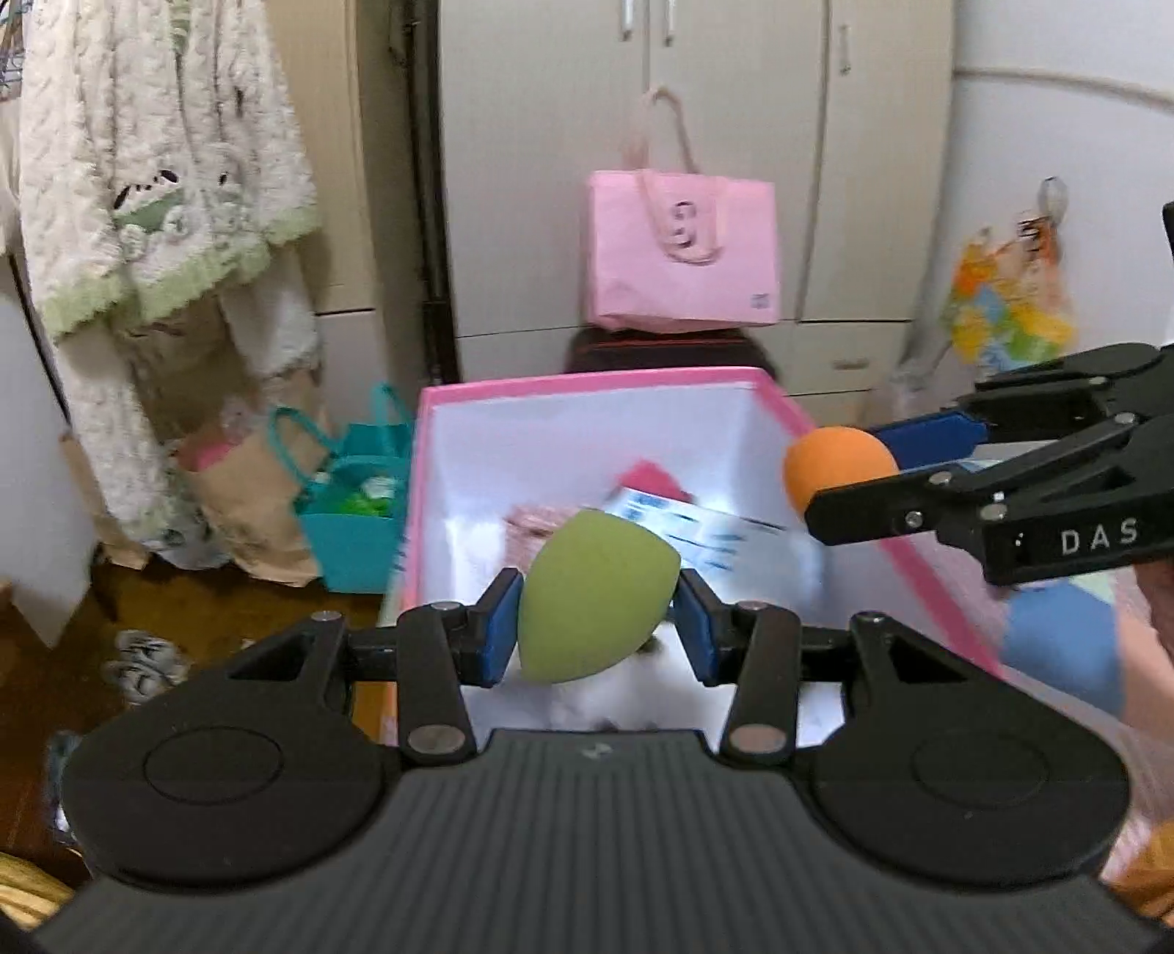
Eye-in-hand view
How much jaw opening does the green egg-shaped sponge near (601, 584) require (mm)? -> 36
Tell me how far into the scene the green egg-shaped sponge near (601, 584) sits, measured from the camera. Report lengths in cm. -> 13.7
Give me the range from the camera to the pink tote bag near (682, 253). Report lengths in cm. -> 83.9
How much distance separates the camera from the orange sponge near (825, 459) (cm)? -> 16.8
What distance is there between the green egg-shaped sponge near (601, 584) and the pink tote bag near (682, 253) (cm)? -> 79.9
